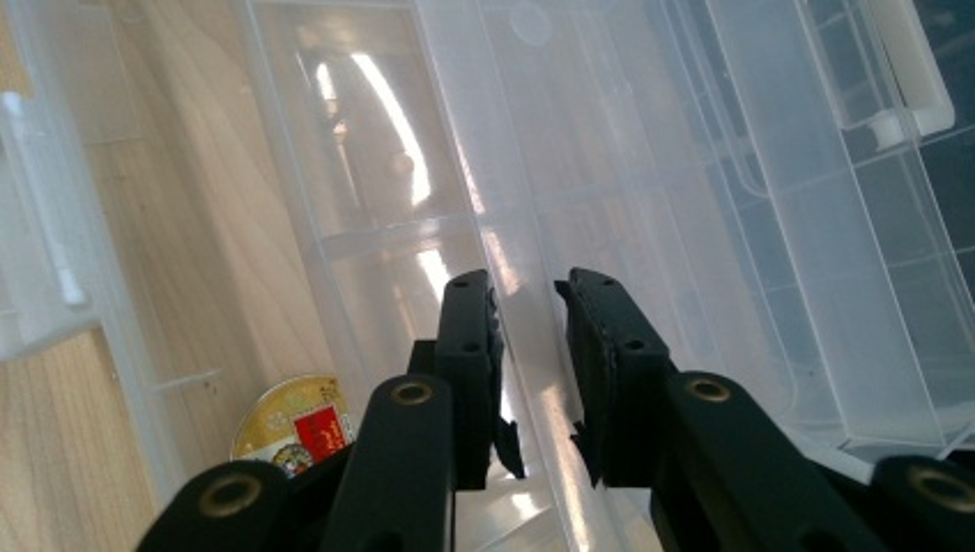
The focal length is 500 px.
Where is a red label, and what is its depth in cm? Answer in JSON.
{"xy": [320, 428], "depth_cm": 22.2}
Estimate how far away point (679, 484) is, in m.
0.064
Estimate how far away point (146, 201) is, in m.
0.232
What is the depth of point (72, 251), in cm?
13.5
